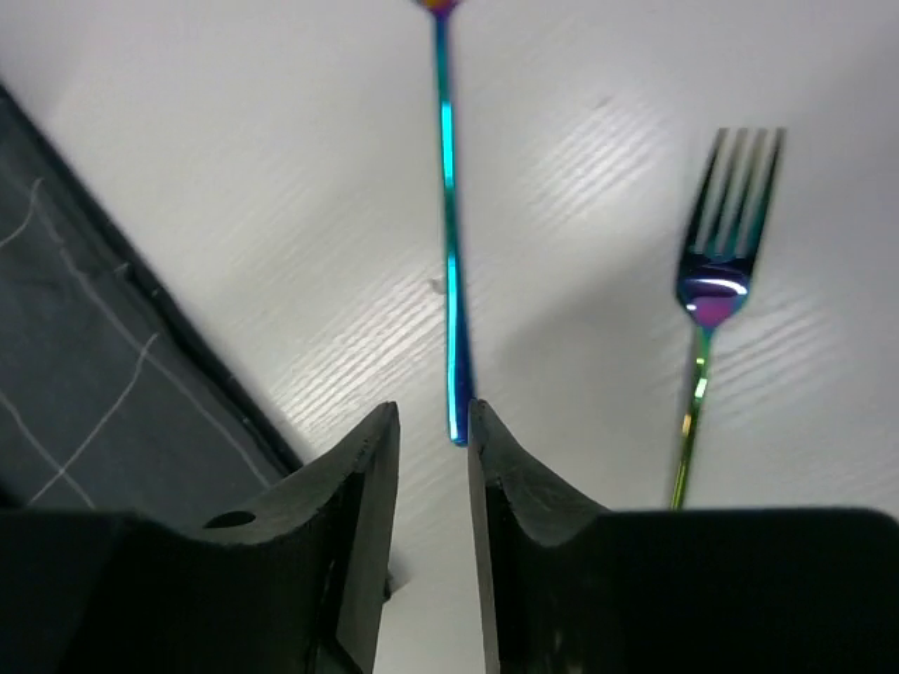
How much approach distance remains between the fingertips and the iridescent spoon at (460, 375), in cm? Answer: approx. 4.5 centimetres
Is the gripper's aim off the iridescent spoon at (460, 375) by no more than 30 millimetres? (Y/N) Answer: N
